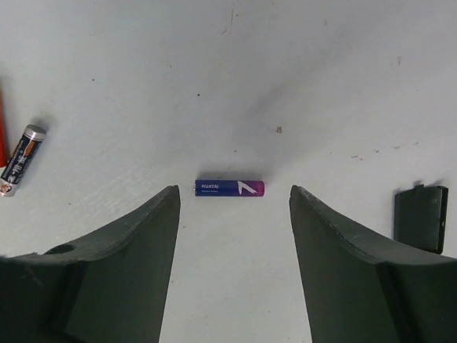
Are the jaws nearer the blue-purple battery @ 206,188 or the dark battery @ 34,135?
The blue-purple battery.

